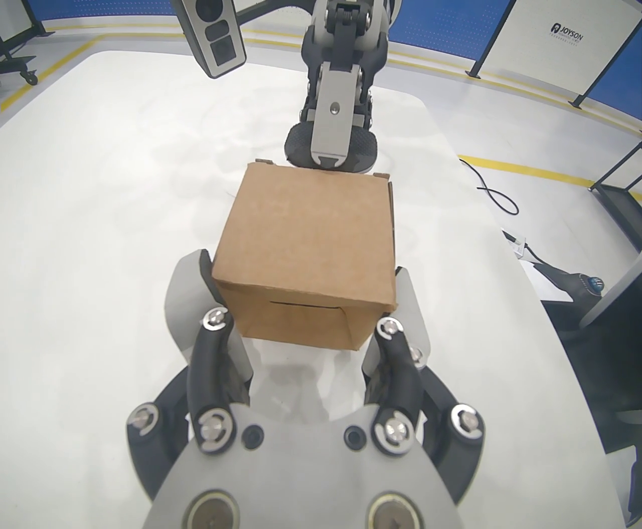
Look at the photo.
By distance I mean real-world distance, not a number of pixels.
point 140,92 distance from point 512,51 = 368 centimetres.
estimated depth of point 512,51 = 224 centimetres.
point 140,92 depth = 31 centimetres.
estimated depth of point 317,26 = 13 centimetres.
